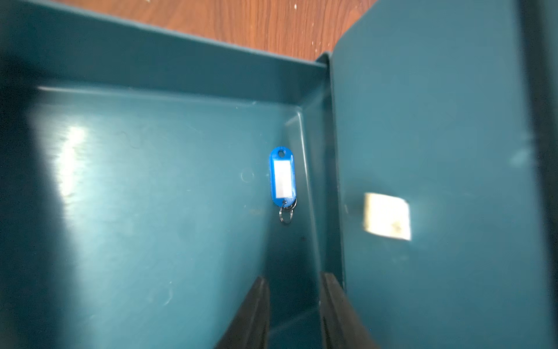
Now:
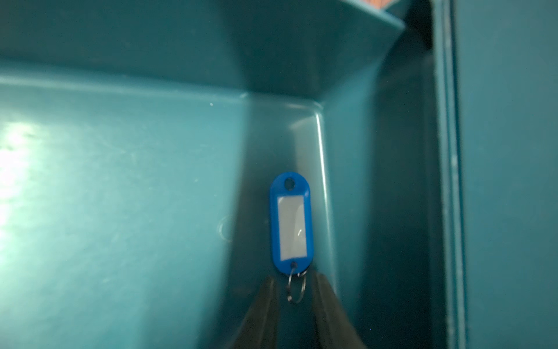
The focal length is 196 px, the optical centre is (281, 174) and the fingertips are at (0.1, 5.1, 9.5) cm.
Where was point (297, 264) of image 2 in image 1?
[286, 201]
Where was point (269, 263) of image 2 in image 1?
[269, 199]
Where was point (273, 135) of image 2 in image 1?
[273, 125]
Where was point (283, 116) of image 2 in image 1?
[279, 114]
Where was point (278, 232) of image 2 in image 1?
[274, 181]
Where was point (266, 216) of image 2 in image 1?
[267, 172]
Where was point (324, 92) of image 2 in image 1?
[301, 100]
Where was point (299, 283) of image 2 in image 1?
[287, 212]
